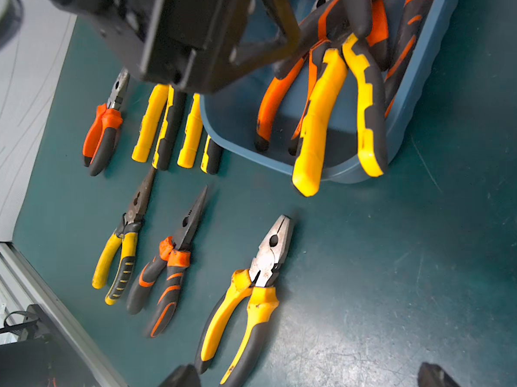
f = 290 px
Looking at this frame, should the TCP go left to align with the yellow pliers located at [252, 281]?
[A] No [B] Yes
[B] Yes
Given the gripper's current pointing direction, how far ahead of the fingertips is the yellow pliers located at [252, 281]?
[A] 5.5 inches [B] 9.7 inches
[A] 5.5 inches
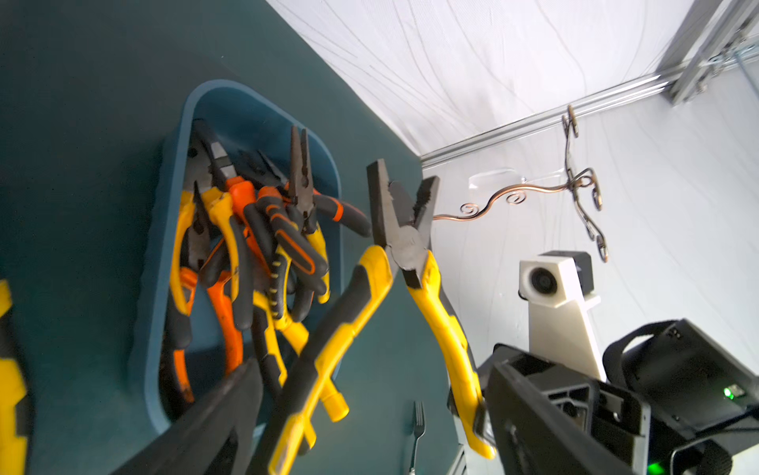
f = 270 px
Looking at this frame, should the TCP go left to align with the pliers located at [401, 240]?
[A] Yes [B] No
[B] No
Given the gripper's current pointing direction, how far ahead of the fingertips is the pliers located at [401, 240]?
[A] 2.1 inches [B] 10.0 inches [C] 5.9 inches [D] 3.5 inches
[A] 2.1 inches
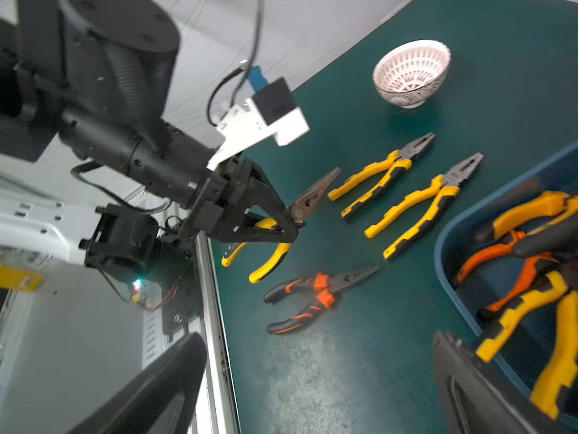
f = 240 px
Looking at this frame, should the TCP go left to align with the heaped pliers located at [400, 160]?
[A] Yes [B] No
[B] No
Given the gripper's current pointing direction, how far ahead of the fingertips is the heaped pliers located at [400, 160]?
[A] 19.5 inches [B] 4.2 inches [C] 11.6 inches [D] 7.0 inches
[C] 11.6 inches
